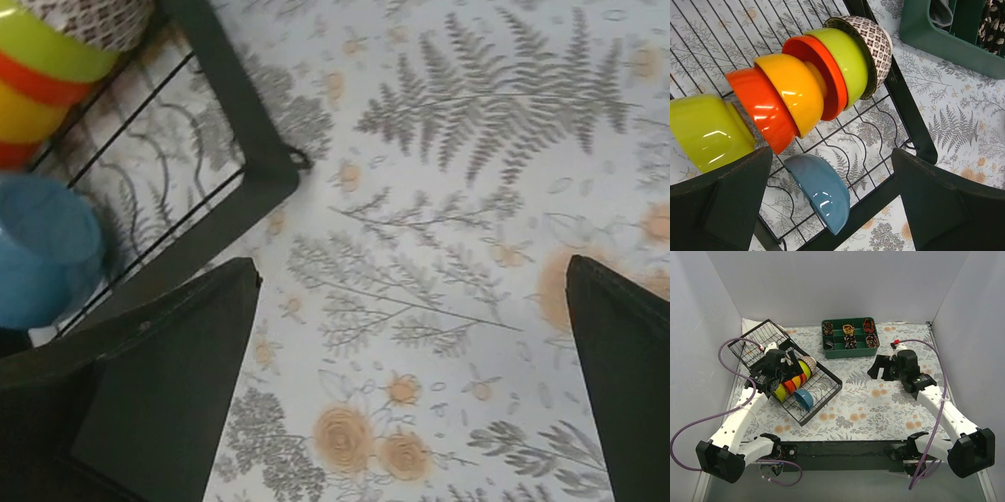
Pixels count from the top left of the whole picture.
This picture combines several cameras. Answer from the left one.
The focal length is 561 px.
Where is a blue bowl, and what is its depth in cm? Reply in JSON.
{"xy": [24, 249], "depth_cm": 34.1}
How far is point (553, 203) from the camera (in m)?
0.296
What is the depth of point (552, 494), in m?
0.290
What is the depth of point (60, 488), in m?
0.068
